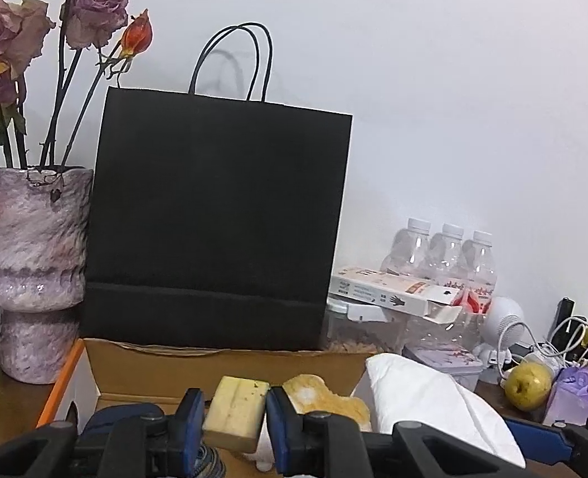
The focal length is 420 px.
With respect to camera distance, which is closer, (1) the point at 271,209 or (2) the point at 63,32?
(2) the point at 63,32

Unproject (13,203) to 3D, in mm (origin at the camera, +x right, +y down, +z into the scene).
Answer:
(-265, -43, 333)

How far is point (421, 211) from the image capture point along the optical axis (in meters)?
0.588

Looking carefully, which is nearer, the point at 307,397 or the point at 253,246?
the point at 307,397

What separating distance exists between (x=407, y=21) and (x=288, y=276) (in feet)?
1.361

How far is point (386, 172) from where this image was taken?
56.5 cm

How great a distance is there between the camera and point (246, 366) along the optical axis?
420 millimetres

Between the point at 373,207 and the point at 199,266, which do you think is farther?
the point at 373,207

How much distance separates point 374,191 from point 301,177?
0.181 m

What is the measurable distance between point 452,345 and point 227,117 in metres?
0.425

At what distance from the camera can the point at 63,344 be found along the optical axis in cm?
39.3

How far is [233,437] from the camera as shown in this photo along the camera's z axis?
11.8 centimetres

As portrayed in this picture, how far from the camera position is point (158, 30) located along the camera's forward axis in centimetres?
45.8

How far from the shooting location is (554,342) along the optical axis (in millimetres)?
685

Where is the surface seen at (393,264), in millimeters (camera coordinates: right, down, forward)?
(141, 33, 576)

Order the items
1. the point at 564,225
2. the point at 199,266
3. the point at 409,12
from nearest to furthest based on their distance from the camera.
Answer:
1. the point at 199,266
2. the point at 409,12
3. the point at 564,225

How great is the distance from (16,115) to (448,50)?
572mm

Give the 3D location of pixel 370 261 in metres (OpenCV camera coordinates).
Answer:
(0.109, 0.030, 0.581)

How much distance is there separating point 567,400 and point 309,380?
34.8cm

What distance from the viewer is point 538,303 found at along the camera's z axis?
0.683 metres

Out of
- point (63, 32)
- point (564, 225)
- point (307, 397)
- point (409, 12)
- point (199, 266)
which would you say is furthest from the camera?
point (564, 225)

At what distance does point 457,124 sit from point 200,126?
1.285 feet

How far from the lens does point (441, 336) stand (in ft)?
1.882
